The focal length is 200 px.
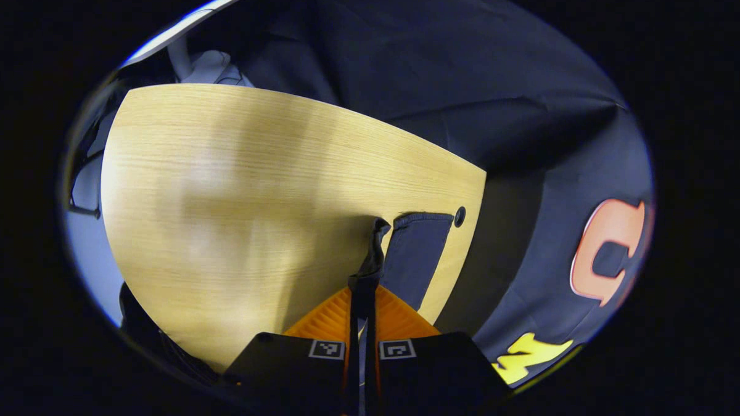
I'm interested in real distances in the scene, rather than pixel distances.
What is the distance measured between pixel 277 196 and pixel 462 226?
0.443 m

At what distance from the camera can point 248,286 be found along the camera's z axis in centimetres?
20.6

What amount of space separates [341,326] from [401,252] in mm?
274

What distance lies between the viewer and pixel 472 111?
0.472m

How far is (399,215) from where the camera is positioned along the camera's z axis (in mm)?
323

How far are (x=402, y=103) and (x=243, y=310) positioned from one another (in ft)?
2.357

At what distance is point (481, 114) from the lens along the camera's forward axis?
461mm

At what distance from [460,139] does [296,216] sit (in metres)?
0.586

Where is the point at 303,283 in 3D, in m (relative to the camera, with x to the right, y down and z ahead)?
(-0.096, 0.124, 0.253)

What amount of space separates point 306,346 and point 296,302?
239mm

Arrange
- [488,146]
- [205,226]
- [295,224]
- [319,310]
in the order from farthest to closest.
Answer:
1. [488,146]
2. [295,224]
3. [205,226]
4. [319,310]

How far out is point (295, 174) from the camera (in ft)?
0.680

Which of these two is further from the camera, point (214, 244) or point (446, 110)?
point (446, 110)

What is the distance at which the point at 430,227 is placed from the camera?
1.225ft

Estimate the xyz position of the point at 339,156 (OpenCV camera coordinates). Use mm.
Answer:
(-38, -72, 233)

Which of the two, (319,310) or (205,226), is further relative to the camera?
(205,226)

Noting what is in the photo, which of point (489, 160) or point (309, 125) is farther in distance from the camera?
point (489, 160)

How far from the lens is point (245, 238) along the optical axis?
19.3cm

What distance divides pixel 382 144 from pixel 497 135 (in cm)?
42.6

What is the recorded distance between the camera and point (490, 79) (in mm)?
338

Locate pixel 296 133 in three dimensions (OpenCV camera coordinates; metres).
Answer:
(-0.081, -0.094, 0.194)

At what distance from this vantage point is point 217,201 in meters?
0.163

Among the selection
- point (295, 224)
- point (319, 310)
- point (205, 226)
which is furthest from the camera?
point (295, 224)
